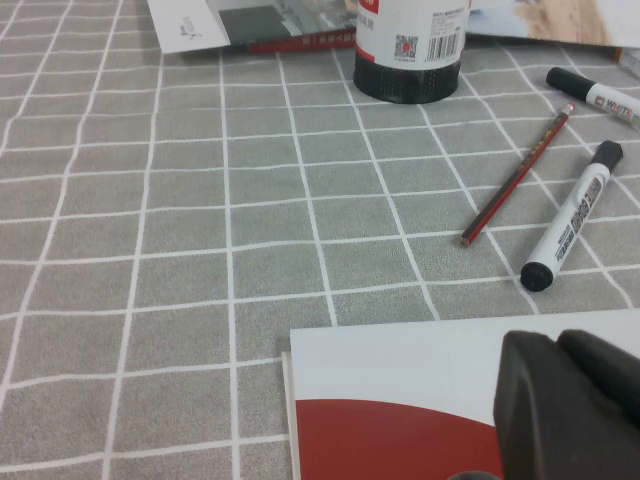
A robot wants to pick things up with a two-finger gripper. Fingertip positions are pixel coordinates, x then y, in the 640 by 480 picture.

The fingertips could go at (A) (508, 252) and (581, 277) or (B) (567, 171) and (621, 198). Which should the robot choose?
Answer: B

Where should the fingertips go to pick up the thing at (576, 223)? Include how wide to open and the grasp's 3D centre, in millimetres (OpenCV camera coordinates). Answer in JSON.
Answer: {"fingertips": [[542, 202], [609, 224]], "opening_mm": 37, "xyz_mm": [149, -20, 348]}

